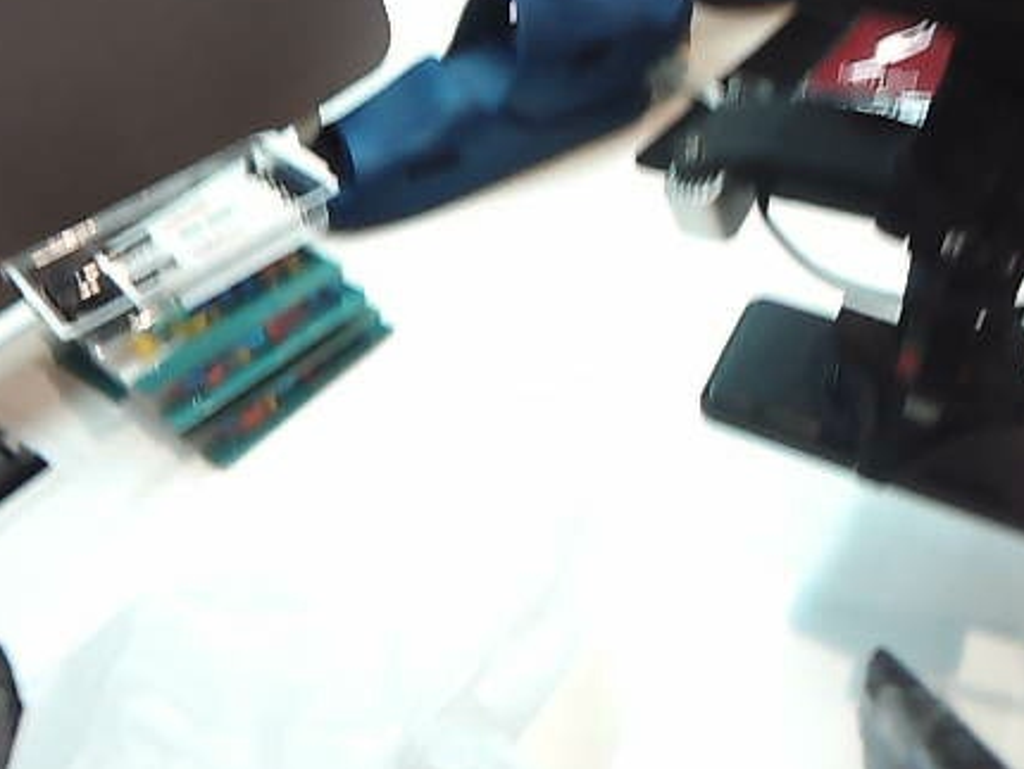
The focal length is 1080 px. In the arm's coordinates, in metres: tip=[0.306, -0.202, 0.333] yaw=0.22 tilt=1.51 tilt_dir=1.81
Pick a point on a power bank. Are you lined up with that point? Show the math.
Power bank: pixel (994, 451)
Spot straight below the gripper: below the picture
Error right in the picture ≈ 0.112 m
Error up in the picture ≈ 0.217 m
Picture right, in the arm's axes = (cos(yaw), sin(yaw)) = (cos(0.22), sin(0.22)) = (0.976, 0.218)
Picture up, in the arm's axes = (-sin(yaw), cos(yaw)) = (-0.218, 0.976)
Move = error right * picture right + error up * picture up = 0.112 * (0.976, 0.218) + 0.217 * (-0.218, 0.976) = (0.062, 0.236) m
Target = tip + move = (0.306, -0.202) + (0.062, 0.236) = (0.368, 0.034) m
Length of the move = sqrt(0.062^2 + 0.236^2) = 0.244 m
Lined up (within 0.02 m)? 0.244 >= 0.02, so no
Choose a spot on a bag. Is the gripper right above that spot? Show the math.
Bag: pixel (303, 679)
Spot straight below the gripper: below the picture
Error right in the picture ≈ -0.169 m
Error up in the picture ≈ 0.225 m
Picture right, in the arm's axes = (cos(yaw), sin(yaw)) = (cos(0.22), sin(0.22)) = (0.976, 0.218)
Picture up, in the arm's axes = (-sin(yaw), cos(yaw)) = (-0.218, 0.976)
Move = error right * picture right + error up * picture up = -0.169 * (0.976, 0.218) + 0.225 * (-0.218, 0.976) = (-0.214, 0.183) m
Target = tip + move = (0.306, -0.202) + (-0.214, 0.183) = (0.092, -0.019) m
Length of the move = sqrt((-0.214)^2 + 0.183^2) = 0.282 m
Lined up (within 0.02 m)? 0.282 >= 0.02, so no
